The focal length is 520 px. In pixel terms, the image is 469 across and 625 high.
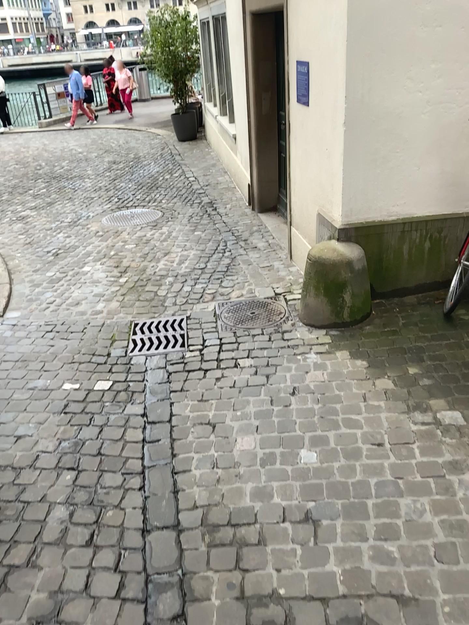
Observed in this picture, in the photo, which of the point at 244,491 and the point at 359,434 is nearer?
the point at 244,491

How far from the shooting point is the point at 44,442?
2465 mm

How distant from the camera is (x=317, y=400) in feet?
8.51

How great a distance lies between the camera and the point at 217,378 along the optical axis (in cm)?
290

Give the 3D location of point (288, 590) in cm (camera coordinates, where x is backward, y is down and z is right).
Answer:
(-166, 91, 17)

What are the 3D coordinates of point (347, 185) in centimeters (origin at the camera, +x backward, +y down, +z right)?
(-319, -73, 69)

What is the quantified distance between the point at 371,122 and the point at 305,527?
2.25m

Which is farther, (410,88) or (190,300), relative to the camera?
(190,300)

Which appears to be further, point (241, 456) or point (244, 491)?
point (241, 456)

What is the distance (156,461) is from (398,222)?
2125 mm

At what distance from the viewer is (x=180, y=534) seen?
6.27 ft

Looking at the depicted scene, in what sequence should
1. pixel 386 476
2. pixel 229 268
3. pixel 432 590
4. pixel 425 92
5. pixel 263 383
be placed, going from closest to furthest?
pixel 432 590, pixel 386 476, pixel 263 383, pixel 425 92, pixel 229 268

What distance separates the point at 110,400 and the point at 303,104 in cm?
231

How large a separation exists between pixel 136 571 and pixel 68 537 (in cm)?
32

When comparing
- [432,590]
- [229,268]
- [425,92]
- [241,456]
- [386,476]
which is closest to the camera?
[432,590]

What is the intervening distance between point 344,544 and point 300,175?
9.02 feet

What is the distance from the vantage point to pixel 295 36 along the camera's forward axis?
11.4 feet

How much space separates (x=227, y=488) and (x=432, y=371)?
1.29m

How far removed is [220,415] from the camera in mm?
2566

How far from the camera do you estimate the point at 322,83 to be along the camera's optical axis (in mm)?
3223

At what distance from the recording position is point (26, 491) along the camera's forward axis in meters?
2.16

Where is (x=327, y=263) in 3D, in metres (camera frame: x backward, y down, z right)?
(-3.21, -0.26, 0.58)

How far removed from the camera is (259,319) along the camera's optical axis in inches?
140
